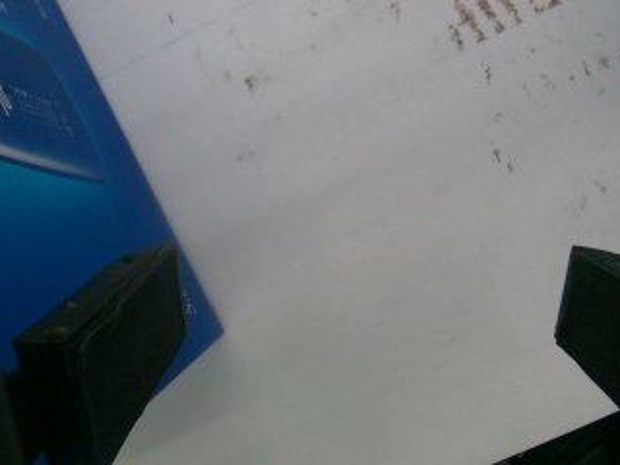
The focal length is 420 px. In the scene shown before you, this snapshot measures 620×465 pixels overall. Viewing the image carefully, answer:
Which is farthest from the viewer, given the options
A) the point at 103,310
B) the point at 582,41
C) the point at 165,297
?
the point at 582,41

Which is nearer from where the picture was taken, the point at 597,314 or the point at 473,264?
the point at 597,314

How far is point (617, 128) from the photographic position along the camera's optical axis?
0.22 m

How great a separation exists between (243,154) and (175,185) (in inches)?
1.71

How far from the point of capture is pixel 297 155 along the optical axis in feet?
0.79

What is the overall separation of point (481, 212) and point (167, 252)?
19.0cm

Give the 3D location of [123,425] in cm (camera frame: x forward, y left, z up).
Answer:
(7.3, 3.2, -3.3)

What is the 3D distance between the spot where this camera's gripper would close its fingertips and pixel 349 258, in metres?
0.13

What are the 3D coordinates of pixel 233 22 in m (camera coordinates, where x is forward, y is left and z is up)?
(0.239, 0.043, 0.119)

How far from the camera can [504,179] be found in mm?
231

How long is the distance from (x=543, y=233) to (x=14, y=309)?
0.791 feet

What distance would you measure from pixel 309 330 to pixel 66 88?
0.576 feet

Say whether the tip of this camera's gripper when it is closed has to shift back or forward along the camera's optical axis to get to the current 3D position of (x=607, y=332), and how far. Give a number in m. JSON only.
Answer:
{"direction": "back", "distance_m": 0.034}

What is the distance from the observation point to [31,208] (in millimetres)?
143

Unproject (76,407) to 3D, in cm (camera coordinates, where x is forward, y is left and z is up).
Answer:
(6.2, 3.4, -2.6)

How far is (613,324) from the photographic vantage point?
0.08 meters

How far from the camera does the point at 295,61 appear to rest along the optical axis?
0.778 ft

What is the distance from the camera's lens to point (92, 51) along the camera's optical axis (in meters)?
0.25

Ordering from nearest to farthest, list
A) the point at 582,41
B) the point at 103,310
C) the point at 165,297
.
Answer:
1. the point at 103,310
2. the point at 165,297
3. the point at 582,41

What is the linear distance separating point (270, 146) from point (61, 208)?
0.12 m

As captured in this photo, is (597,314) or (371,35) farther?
(371,35)

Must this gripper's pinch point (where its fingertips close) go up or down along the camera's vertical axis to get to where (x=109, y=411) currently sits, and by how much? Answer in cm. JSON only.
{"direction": "down", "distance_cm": 2.1}

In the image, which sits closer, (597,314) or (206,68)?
(597,314)

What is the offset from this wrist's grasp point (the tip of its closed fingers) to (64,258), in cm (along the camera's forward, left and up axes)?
(3.4, 9.8, -0.1)

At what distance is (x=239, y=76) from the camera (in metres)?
0.24

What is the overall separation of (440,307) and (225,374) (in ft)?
0.43

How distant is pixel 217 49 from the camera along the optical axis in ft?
0.79
